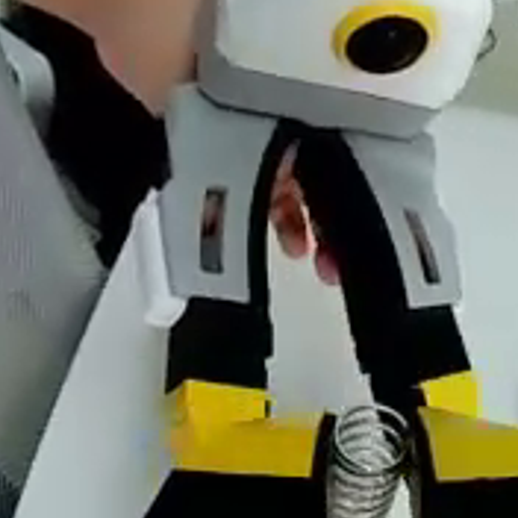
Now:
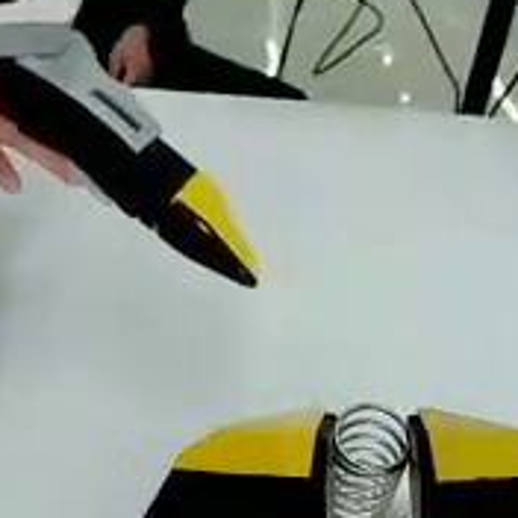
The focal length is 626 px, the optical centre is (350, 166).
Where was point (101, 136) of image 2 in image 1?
moved
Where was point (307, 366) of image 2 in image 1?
[483, 321]
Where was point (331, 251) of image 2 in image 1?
[490, 233]
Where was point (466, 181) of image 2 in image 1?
out of view
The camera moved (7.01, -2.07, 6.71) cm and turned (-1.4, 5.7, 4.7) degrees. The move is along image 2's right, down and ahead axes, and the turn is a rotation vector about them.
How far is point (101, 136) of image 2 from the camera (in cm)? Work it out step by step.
Match in image 1: it moved, so can't triangulate
Estimated depth ≈ 22.0 cm
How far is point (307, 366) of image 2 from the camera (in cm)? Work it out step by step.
Match in image 1: (483, 321)
Lens distortion: too large to triangulate
Estimated depth ≈ 29.4 cm
